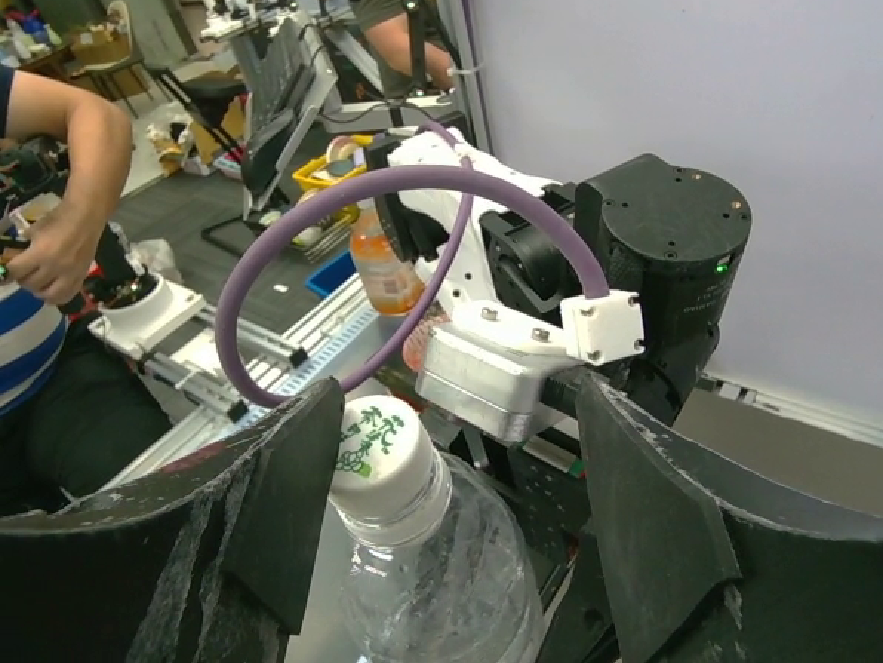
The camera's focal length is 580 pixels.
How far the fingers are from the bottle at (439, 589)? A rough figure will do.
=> roughly 6 centimetres
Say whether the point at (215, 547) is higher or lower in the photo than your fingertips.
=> lower
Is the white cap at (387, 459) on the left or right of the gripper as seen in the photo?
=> left
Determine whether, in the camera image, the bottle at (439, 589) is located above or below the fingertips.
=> below
